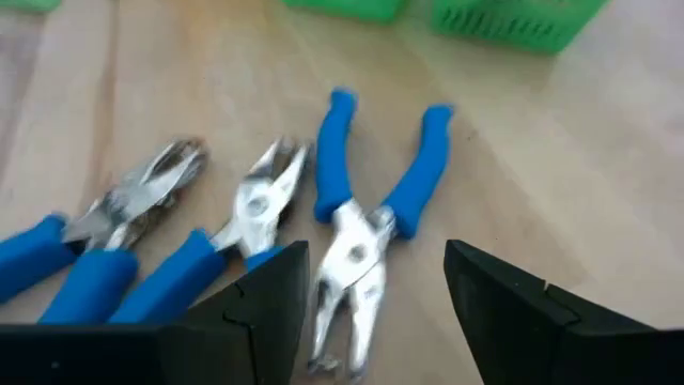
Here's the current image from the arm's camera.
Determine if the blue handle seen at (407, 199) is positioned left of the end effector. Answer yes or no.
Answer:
no
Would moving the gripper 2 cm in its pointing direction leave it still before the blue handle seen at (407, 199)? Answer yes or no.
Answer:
yes
